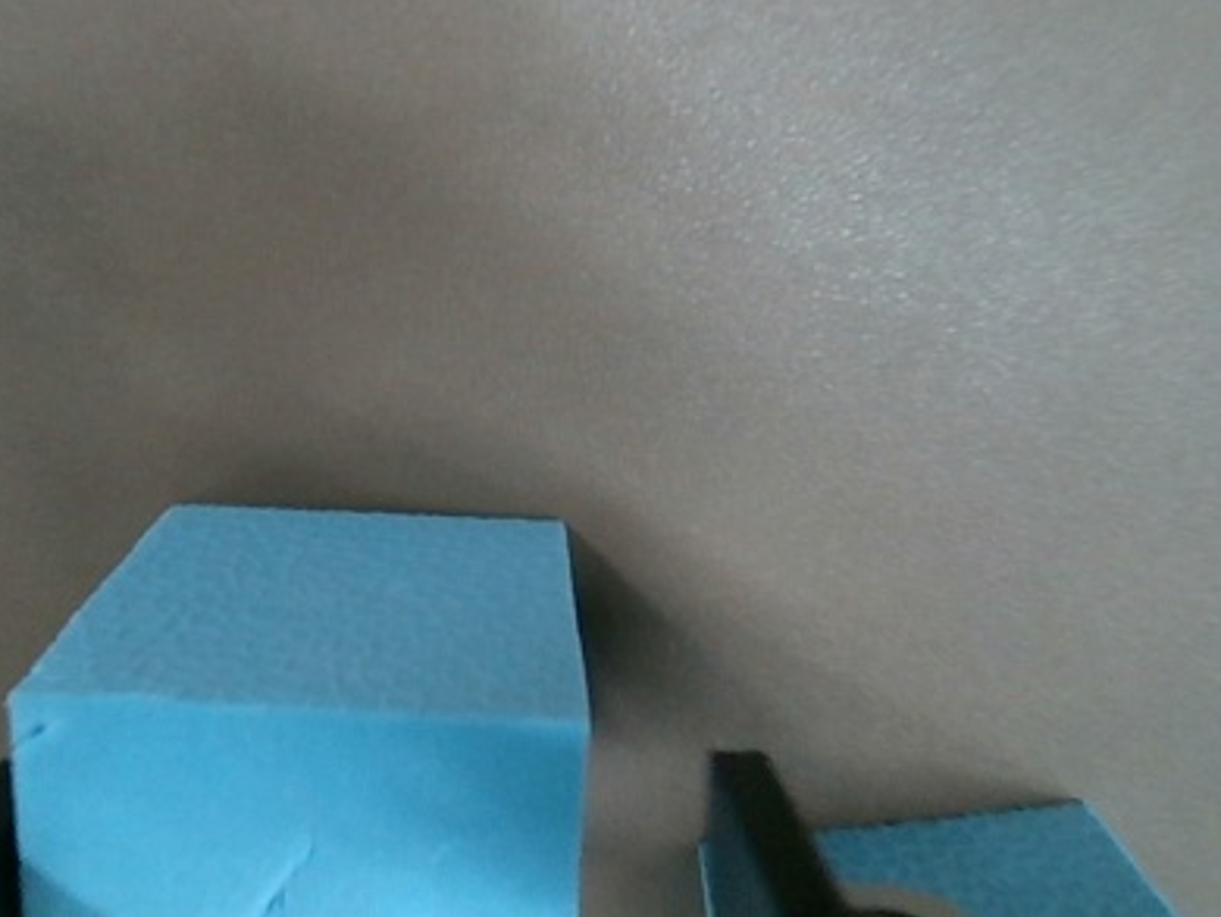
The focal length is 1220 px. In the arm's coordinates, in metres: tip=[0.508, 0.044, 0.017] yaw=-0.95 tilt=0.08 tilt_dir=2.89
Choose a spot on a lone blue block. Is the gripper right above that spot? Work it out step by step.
Lone blue block: at (302, 809)
Going straight down, the gripper lands at: (385, 786)
Error right in the picture ≈ -0.002 m
Error up in the picture ≈ 0.021 m
Picture right, in the arm's axes = (cos(yaw), sin(yaw)) = (cos(-0.95), sin(-0.95)) = (0.582, -0.813)
Picture up, in the arm's axes = (-sin(yaw), cos(yaw)) = (0.813, 0.582)
Move = error right · picture right + error up · picture up = -0.002 · (0.582, -0.813) + 0.021 · (0.813, 0.582) = (0.016, 0.014) m
Goal = tip + move = (0.508, 0.044) + (0.016, 0.014) = (0.524, 0.058) m
Distance to move = √(0.016² + 0.014²) = 0.021 m
Lined up (within 0.02 m)? 0.021 ≥ 0.02, so no
